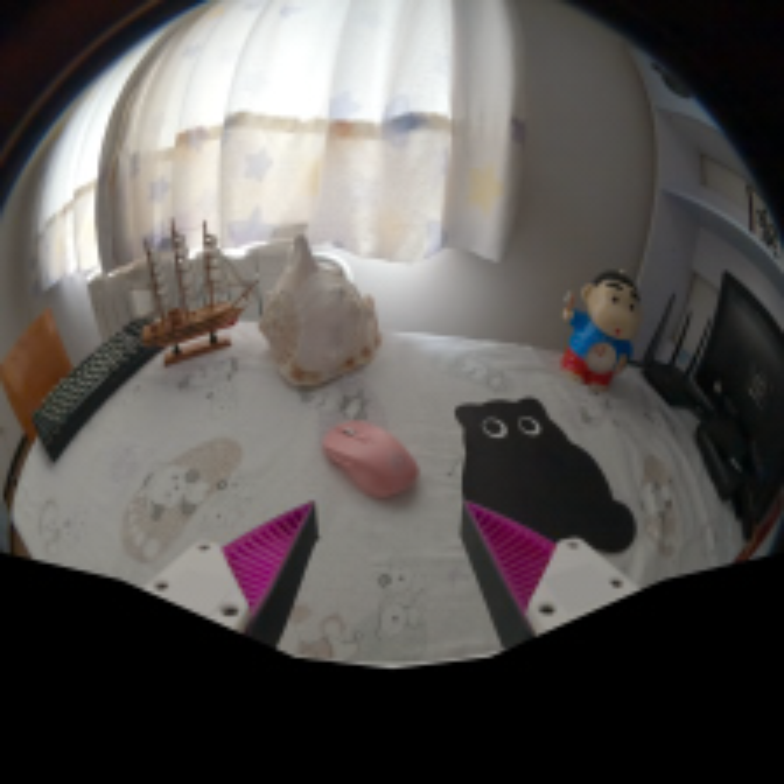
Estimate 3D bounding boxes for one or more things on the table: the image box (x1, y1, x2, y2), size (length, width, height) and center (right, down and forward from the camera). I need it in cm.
1. pink computer mouse: [322, 420, 420, 497]; [10.1, 5.6, 3.6]; [-2.4, 7.1, 31.3] cm

